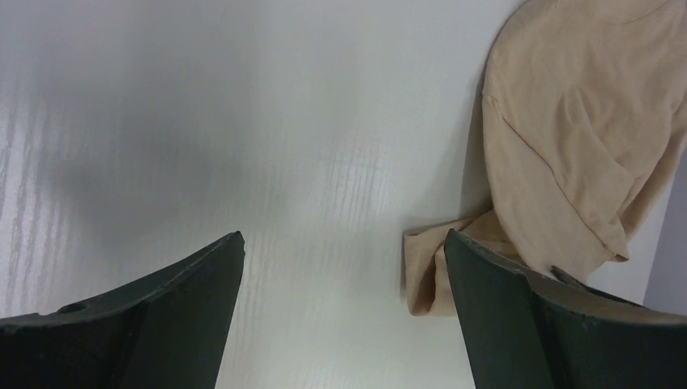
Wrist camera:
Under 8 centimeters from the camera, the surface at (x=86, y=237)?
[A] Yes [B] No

[B]

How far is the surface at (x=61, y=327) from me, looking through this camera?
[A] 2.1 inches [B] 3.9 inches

[A]

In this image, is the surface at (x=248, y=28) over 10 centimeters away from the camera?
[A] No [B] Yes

[B]

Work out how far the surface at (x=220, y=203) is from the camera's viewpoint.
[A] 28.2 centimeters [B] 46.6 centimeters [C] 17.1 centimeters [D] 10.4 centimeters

[C]

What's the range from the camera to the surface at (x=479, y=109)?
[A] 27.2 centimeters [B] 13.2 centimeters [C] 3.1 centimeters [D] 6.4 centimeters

[A]

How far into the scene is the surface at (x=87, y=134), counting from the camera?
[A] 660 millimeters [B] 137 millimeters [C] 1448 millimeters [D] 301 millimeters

[B]

